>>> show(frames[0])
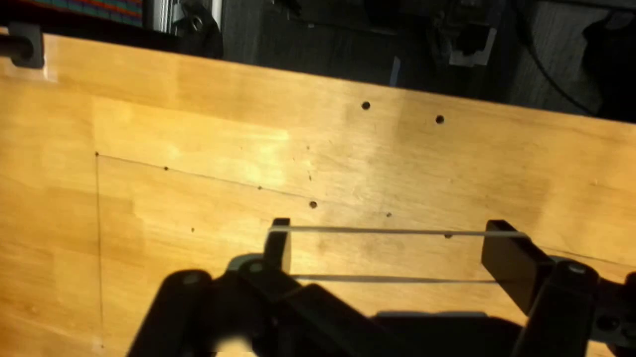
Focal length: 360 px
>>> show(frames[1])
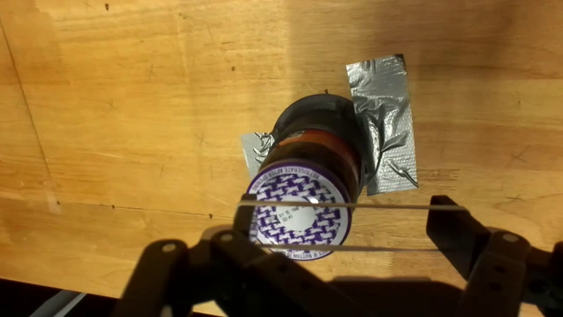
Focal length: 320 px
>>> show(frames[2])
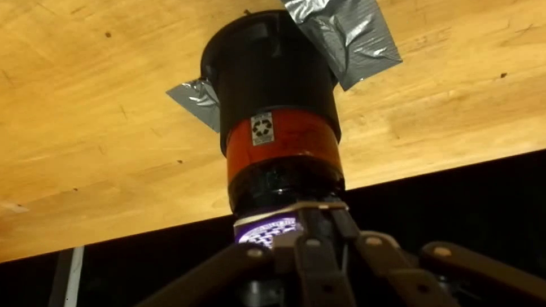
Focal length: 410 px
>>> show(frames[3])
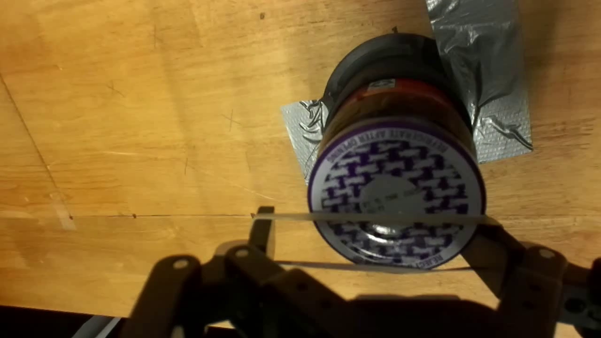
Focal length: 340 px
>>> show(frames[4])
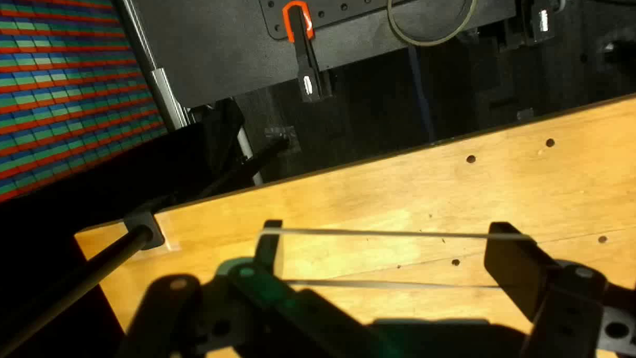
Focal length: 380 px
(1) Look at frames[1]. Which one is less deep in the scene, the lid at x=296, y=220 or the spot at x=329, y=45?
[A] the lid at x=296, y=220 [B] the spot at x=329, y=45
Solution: [A] the lid at x=296, y=220
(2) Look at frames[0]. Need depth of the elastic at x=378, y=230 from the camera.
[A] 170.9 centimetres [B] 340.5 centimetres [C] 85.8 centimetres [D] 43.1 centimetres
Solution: [D] 43.1 centimetres
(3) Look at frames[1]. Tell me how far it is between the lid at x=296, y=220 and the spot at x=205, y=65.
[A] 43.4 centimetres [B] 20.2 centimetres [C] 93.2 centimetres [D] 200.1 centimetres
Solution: [B] 20.2 centimetres
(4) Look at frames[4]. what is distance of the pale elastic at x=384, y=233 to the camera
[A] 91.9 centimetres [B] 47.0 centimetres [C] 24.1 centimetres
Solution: [B] 47.0 centimetres
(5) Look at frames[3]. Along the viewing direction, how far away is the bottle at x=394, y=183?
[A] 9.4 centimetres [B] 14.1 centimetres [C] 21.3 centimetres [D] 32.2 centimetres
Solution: [B] 14.1 centimetres
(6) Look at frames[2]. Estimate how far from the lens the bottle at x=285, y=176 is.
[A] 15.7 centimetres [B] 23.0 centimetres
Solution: [B] 23.0 centimetres
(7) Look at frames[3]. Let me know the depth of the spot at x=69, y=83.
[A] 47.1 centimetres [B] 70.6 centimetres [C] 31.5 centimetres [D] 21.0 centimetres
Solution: [C] 31.5 centimetres
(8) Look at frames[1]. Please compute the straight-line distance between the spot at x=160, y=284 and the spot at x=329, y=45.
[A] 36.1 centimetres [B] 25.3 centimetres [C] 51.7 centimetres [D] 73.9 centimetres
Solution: [B] 25.3 centimetres
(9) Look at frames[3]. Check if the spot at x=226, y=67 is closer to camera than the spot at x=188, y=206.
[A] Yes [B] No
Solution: [A] Yes
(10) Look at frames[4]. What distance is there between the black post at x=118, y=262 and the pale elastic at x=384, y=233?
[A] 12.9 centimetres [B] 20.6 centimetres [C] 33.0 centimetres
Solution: [C] 33.0 centimetres
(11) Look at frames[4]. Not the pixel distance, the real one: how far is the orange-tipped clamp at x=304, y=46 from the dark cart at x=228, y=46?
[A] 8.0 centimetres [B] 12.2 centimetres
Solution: [B] 12.2 centimetres
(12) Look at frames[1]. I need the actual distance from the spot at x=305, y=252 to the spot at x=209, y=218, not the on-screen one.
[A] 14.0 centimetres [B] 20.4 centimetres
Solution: [B] 20.4 centimetres
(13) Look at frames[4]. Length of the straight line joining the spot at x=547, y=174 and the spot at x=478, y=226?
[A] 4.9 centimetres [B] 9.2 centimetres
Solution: [B] 9.2 centimetres
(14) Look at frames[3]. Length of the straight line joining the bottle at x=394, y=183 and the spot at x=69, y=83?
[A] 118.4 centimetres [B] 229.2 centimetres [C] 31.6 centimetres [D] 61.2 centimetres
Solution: [C] 31.6 centimetres
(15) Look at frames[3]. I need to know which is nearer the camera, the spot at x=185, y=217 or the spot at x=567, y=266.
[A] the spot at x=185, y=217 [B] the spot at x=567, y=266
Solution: [B] the spot at x=567, y=266
